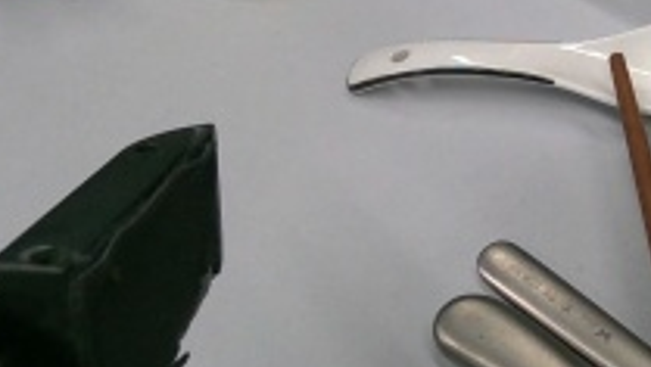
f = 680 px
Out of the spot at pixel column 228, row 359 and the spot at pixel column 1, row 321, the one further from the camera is the spot at pixel column 228, row 359.
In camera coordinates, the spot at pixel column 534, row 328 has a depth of 15 cm.
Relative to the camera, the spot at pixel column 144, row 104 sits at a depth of 24 cm.
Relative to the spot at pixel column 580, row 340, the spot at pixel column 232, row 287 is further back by 4 cm.
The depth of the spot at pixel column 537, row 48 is 20 cm.
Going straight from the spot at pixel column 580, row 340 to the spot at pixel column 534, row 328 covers 1 cm.
